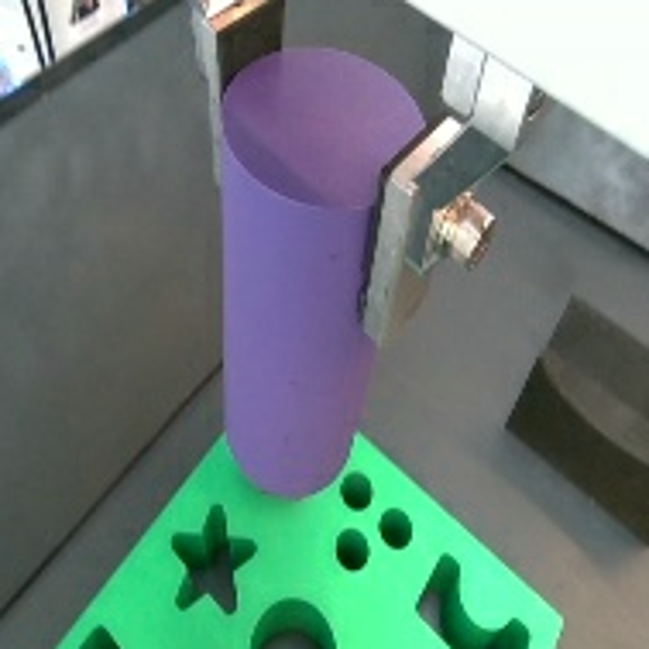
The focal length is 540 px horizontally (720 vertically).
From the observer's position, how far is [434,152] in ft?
0.38

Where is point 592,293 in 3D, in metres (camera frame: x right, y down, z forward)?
(0.255, -0.022, 0.537)

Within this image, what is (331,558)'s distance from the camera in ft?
1.13

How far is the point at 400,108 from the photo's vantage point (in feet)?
0.47

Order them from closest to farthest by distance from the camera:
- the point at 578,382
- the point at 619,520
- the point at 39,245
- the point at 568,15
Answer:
the point at 568,15
the point at 39,245
the point at 619,520
the point at 578,382

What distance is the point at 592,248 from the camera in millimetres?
566

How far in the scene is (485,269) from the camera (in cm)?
54.5

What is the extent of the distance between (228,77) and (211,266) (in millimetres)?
323

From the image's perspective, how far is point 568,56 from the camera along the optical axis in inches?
2.75

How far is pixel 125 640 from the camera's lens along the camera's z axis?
0.31 m

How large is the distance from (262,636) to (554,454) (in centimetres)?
24.9

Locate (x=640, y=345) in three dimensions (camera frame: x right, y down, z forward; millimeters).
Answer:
(259, 13, 463)

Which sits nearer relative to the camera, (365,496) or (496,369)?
(365,496)

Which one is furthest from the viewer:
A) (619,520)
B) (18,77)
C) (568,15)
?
(18,77)

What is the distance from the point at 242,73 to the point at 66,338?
0.30 meters

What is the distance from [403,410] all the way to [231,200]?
34.7cm

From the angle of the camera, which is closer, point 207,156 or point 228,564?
point 228,564

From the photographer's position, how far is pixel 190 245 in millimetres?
448

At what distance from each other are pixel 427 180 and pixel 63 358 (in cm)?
34.7

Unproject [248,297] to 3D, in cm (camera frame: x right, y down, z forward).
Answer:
(-2.0, -0.5, 14.4)

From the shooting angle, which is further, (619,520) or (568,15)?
(619,520)

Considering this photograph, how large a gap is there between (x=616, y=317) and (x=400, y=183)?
0.48 meters

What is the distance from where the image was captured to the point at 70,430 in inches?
15.17
